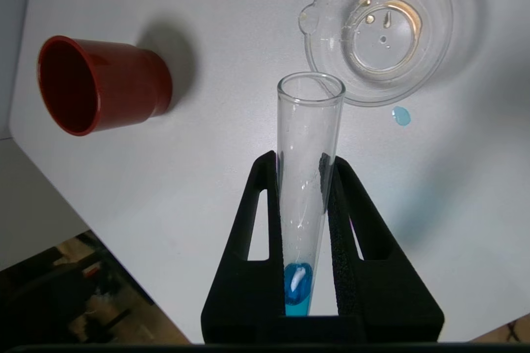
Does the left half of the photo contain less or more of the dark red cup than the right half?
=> more
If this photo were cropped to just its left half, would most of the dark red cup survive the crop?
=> yes
